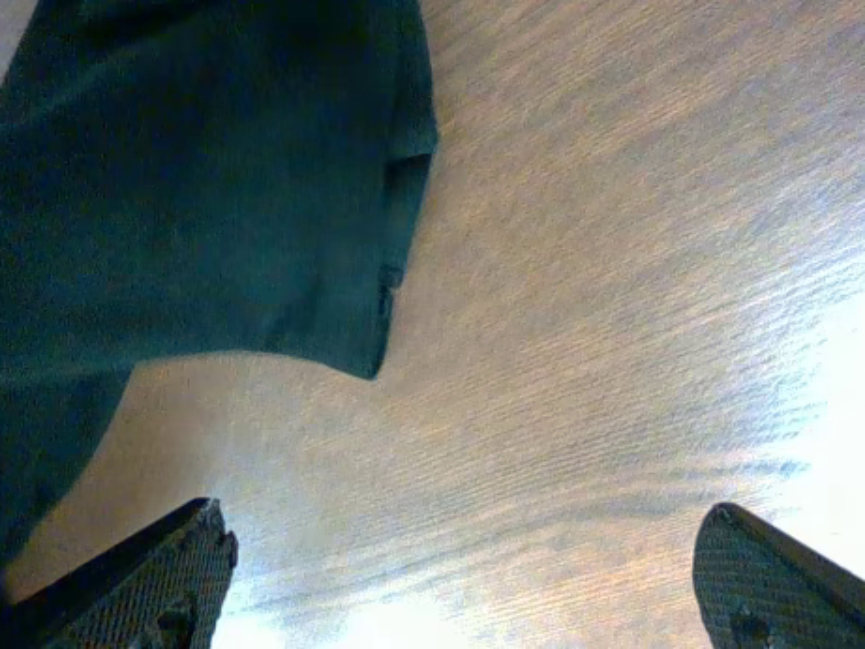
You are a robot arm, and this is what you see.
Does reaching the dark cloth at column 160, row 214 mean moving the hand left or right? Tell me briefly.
Confirmed: left.
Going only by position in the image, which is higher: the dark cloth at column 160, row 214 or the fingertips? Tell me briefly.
In the image, the dark cloth at column 160, row 214 appears higher than the fingertips.
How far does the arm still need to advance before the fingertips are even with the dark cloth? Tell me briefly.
The dark cloth: 17 centimeters.
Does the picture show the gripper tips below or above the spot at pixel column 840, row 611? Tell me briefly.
In the picture, the gripper tips are above the spot at pixel column 840, row 611.
